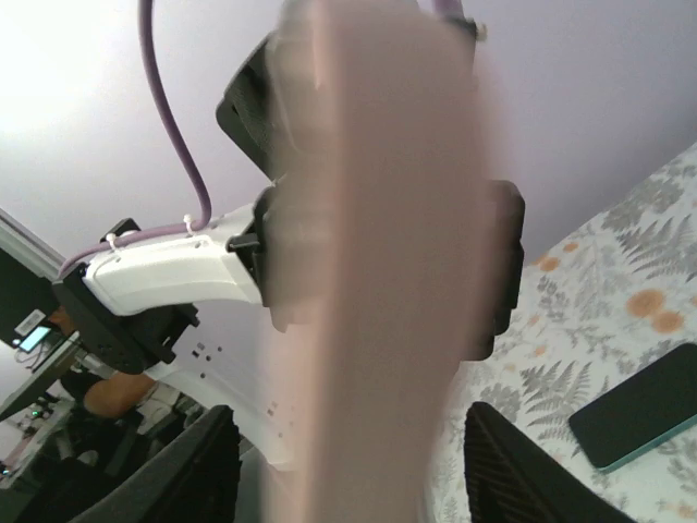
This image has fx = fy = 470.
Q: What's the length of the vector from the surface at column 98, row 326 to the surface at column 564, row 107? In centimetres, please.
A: 67.3 cm
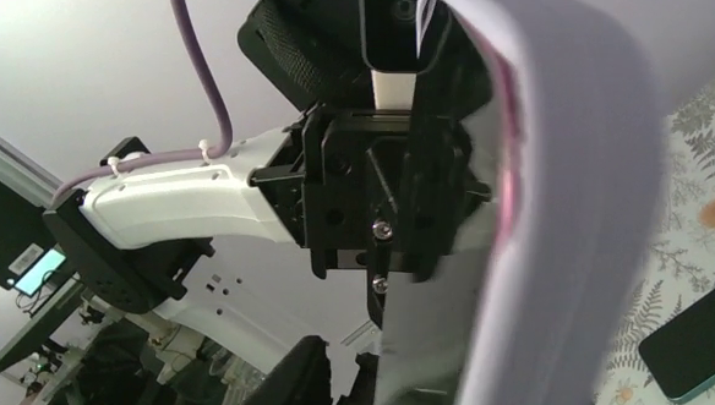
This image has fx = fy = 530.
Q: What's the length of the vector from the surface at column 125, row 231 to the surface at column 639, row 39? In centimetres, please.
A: 66.5 cm
